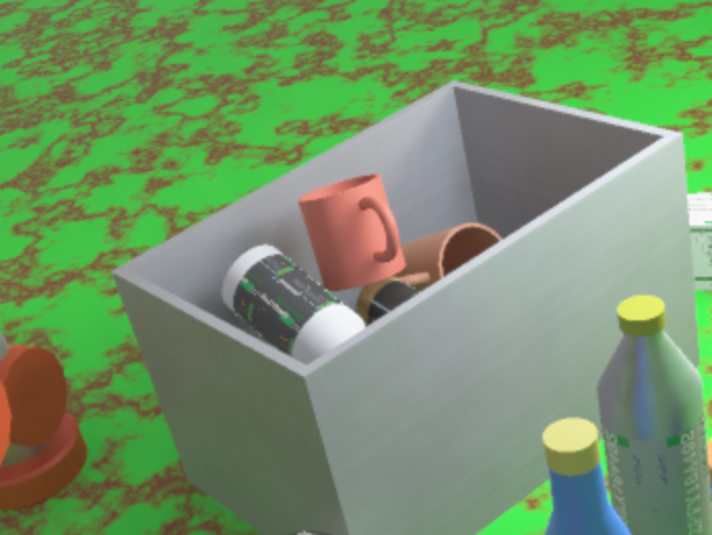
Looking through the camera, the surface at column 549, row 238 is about 1.0 m away.
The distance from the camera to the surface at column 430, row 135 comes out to 1.2 m.
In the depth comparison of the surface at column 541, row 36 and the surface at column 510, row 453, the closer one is the surface at column 510, row 453.
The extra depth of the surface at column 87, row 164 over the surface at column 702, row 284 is 0.6 m.
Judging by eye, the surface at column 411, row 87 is 1.8 m from the camera.
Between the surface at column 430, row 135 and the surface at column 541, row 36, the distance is 0.7 m.
